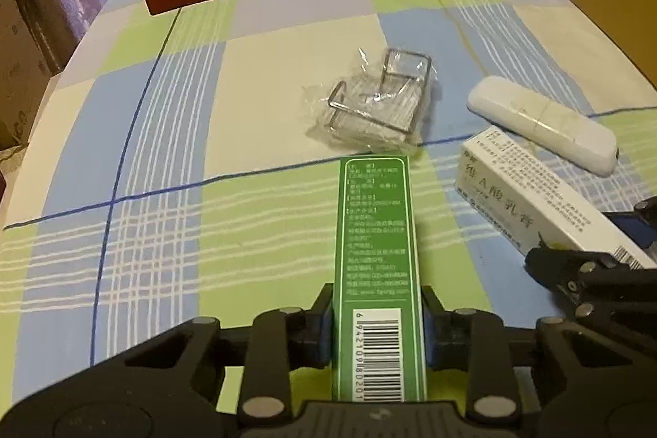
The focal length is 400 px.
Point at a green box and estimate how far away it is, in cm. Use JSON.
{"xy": [378, 339], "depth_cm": 11.9}
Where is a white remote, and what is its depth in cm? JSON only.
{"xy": [514, 106], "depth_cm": 25.2}
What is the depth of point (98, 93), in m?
0.296
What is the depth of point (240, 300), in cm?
19.0
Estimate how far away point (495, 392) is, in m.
0.065
